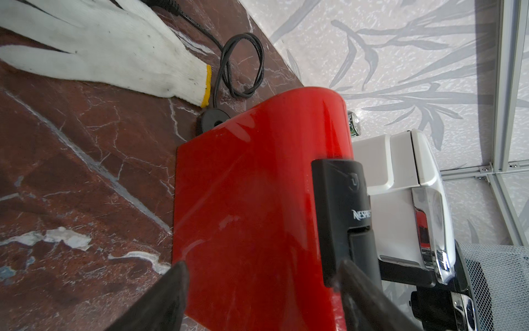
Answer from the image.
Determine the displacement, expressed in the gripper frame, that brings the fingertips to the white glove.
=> 16 cm to the left, 10 cm up and 19 cm forward.
